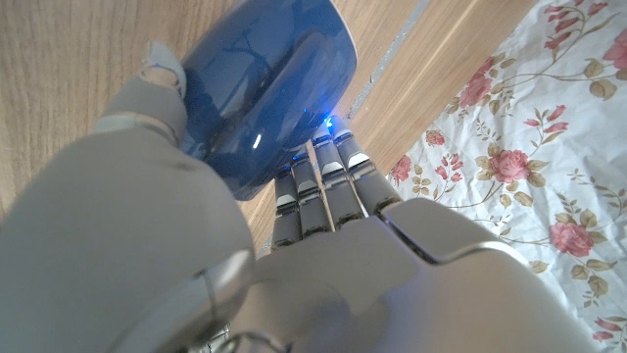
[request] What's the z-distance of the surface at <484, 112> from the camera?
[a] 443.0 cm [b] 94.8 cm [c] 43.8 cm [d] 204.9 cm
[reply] [c]
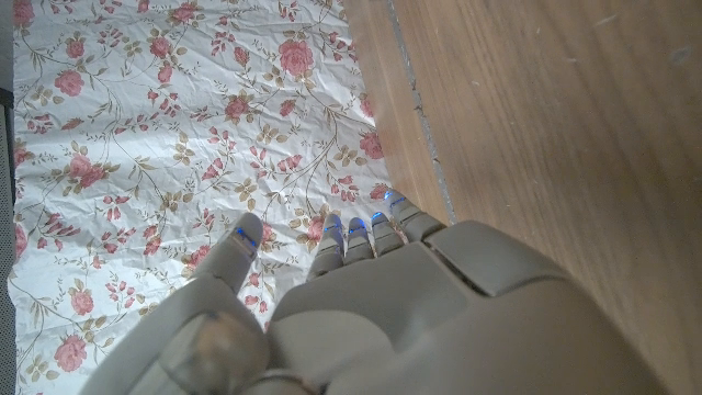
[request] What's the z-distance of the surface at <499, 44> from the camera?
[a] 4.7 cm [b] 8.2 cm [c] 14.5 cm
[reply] [c]
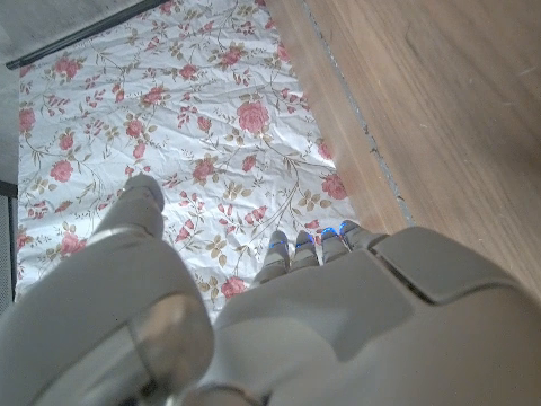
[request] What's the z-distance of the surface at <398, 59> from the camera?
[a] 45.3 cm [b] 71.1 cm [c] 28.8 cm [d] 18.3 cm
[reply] [d]
